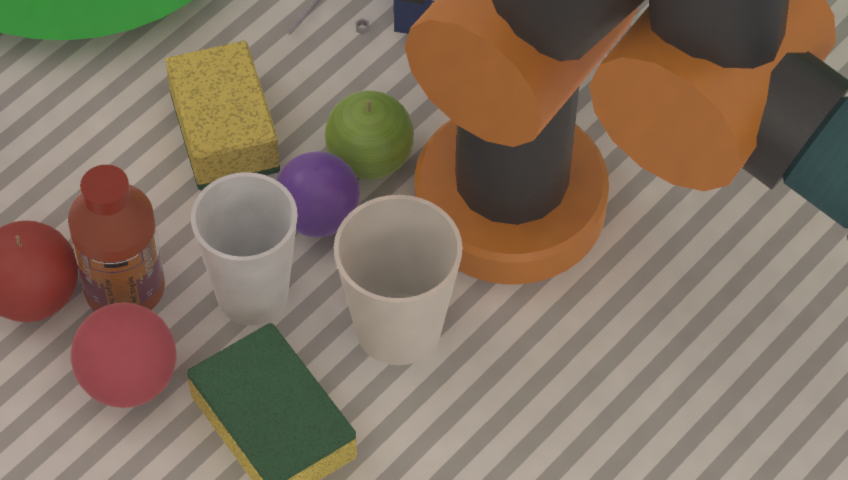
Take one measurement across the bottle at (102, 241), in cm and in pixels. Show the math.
Actual size ≈ 5.3 cm
Opposite edges: (73, 246), (156, 232)
Apparent size = sqrt((156 - 73)^2 + (246 - 232)^2) = 84 px
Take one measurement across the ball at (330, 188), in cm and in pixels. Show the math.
Actual size ≈ 4.4 cm
Opposite edges: (295, 202), (356, 178)
Apparent size = sqrt((356 - 295)^2 + (202 - 178)^2) = 66 px
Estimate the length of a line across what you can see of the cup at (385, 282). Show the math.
Actual size ≈ 7.5 cm
Opposite edges: (345, 294), (459, 262)
Apparent size = sqrt((459 - 345)^2 + (294 - 262)^2) = 118 px
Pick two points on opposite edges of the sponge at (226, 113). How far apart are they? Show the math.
Actual size ≈ 6.0 cm
Opposite edges: (180, 127), (266, 102)
Apparent size = sqrt((266 - 180)^2 + (127 - 102)^2) = 90 px
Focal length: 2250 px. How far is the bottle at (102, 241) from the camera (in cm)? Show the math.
Distance from the camera = focal length * actual size / apparent size = 2250 * 5.3 / 84 = 142.0 cm
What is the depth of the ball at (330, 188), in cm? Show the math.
Distance from the camera = focal length * actual size / apparent size = 2250 * 4.4 / 66 = 150.0 cm
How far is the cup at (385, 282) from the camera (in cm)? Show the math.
Distance from the camera = focal length * actual size / apparent size = 2250 * 7.5 / 118 = 143.0 cm
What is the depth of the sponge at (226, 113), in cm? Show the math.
Distance from the camera = focal length * actual size / apparent size = 2250 * 6.0 / 90 = 150.0 cm
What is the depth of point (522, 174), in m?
1.435
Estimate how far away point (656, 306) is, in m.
1.490
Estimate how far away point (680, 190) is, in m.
1.541
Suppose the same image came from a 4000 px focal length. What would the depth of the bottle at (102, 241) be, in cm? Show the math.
Distance from the camera = focal length * actual size / apparent size = 4000 * 5.3 / 84 = 252.4 cm
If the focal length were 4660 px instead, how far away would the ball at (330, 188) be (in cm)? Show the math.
Distance from the camera = focal length * actual size / apparent size = 4660 * 4.4 / 66 = 310.7 cm
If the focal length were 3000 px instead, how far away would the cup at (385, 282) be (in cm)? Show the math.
Distance from the camera = focal length * actual size / apparent size = 3000 * 7.5 / 118 = 190.7 cm
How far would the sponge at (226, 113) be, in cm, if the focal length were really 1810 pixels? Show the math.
Distance from the camera = focal length * actual size / apparent size = 1810 * 6.0 / 90 = 120.7 cm
